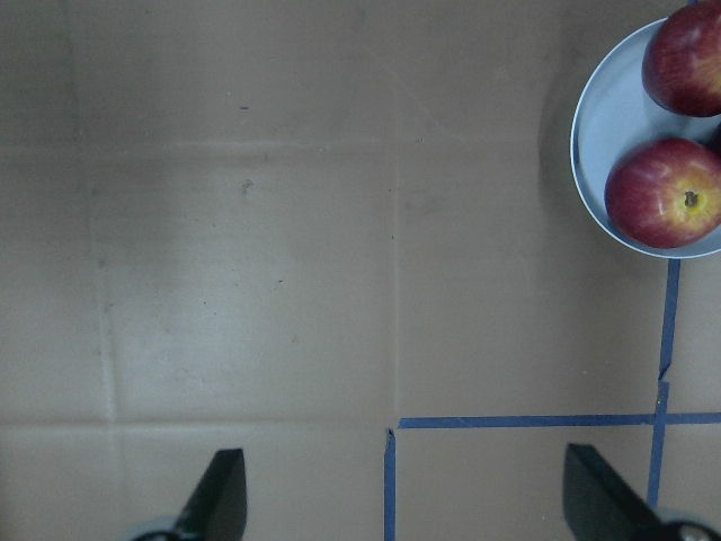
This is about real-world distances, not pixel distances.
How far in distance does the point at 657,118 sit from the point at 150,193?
0.406m

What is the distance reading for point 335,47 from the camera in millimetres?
406

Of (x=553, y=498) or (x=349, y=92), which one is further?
(x=553, y=498)

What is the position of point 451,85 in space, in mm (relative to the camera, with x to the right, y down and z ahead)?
(70, -147, 410)

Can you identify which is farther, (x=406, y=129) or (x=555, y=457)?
(x=555, y=457)

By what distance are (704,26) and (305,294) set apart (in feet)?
1.107

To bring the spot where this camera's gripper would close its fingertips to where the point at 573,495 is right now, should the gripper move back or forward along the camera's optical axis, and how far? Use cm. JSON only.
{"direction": "back", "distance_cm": 2.2}

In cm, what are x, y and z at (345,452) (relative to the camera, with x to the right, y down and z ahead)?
(-1.5, 15.9, 46.0)

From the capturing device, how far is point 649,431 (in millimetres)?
456

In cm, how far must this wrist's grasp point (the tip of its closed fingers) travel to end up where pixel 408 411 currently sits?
30.1

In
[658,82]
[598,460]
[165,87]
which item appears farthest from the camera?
[165,87]

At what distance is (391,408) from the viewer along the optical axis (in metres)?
0.453

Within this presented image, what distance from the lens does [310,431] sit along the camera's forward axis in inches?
17.99

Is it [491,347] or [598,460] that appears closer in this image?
[598,460]

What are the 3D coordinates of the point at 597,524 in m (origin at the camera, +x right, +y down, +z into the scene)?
(0.056, 0.060, 0.124)

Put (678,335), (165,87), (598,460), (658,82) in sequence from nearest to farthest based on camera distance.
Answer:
(598,460), (658,82), (165,87), (678,335)

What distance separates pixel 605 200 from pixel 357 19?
0.237 meters

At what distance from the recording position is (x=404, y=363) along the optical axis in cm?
44.7

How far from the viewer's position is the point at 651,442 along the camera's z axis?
458 mm

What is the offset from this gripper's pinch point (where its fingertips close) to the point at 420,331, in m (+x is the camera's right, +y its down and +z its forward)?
(0.037, -0.007, 0.282)

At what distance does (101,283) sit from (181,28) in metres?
0.215

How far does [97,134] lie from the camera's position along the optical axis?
1.366ft

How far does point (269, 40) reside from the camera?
405 mm

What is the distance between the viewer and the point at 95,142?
41.7 cm

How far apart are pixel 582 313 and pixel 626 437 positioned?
0.397 ft

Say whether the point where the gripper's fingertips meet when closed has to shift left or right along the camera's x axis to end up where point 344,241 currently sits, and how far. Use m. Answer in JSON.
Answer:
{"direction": "left", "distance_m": 0.027}

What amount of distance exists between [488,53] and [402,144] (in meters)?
0.095
